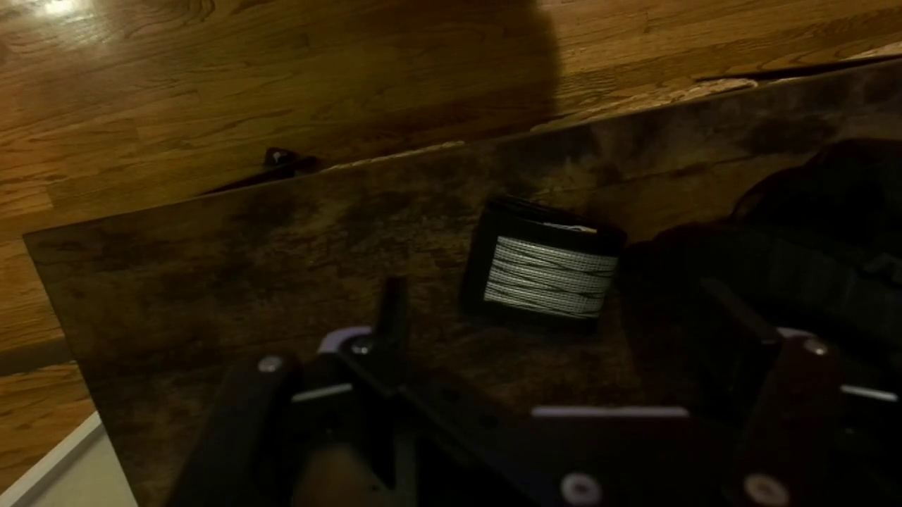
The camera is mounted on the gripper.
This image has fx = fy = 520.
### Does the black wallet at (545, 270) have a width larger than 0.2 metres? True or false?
False.

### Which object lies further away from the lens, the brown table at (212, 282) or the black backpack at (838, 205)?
brown table

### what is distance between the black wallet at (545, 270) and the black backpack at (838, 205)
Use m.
0.197

